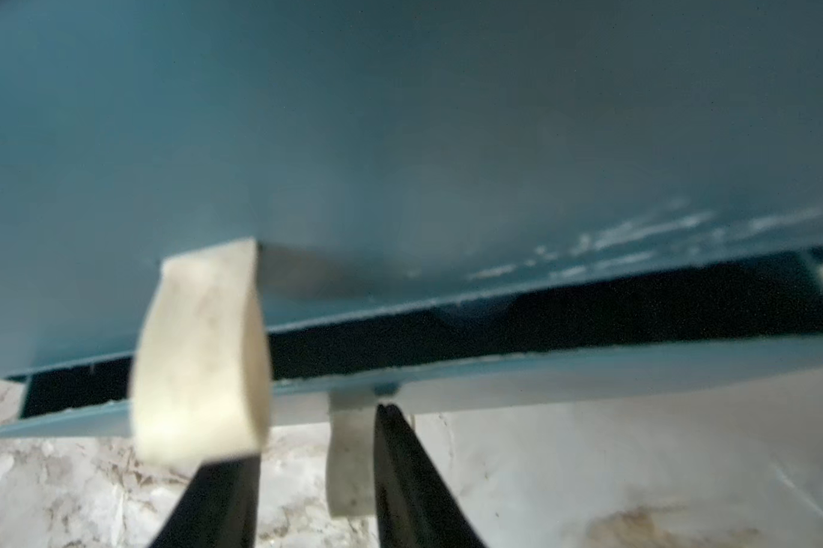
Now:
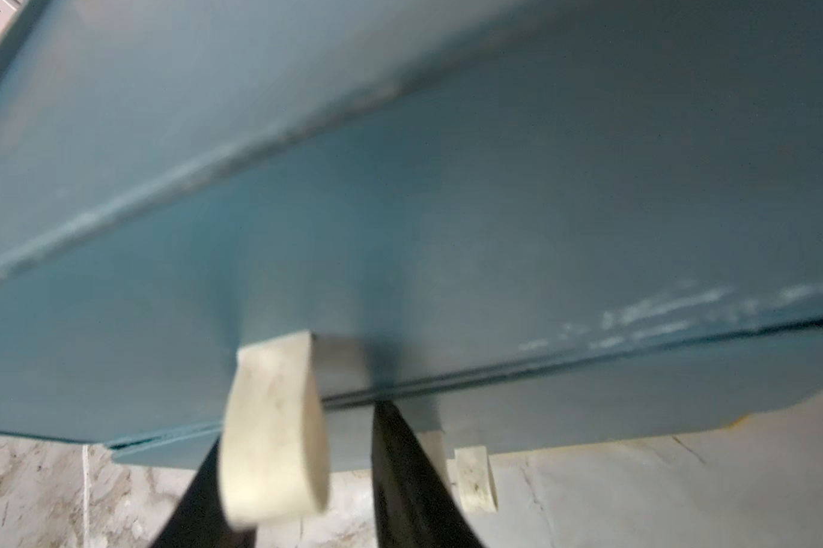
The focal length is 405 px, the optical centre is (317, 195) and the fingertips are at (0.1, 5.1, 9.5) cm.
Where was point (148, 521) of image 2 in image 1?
[59, 441]
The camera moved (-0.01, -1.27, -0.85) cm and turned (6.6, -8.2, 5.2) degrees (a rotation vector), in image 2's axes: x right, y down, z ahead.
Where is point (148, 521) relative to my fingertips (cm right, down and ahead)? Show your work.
Same point in image 1: (59, 441)
Lens distortion: small, but non-square pixels can throw off triangulation
Depth ≈ 27.4 cm
Right of the camera ≈ -11.5 cm
Down from the camera ≈ 20.6 cm
Offset = (right, down, depth) - fingertips = (-11.5, 20.6, 27.4) - (0.1, 5.1, 9.5) = (-11.6, 15.5, 17.9) cm
Is that point where the fingertips would close? no
